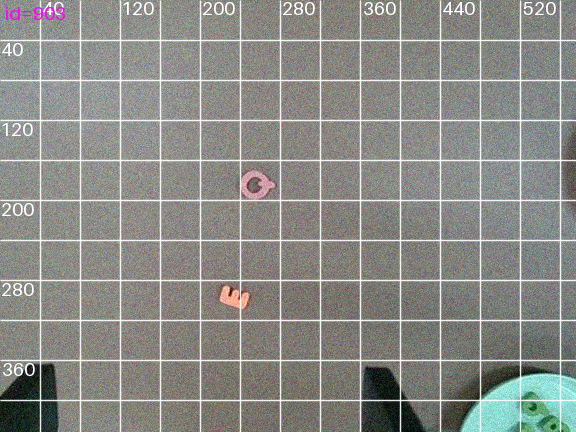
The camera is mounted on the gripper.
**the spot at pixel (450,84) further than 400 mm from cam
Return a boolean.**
true

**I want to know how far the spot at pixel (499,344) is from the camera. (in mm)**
648 mm

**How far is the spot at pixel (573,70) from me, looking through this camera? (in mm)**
613 mm

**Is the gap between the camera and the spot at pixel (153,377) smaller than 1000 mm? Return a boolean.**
true

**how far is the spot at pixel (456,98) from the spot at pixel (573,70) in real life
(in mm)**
137 mm

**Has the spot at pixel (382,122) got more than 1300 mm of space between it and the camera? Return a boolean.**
false

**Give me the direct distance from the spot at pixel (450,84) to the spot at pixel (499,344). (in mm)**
313 mm

